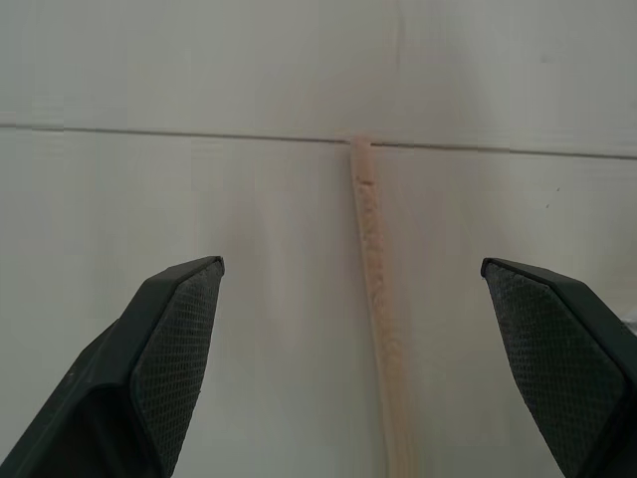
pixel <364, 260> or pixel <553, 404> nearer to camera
pixel <553, 404>
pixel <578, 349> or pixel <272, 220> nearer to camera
pixel <578, 349>
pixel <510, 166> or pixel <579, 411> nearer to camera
pixel <579, 411>
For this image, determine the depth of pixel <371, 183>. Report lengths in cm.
approx. 14.0 centimetres
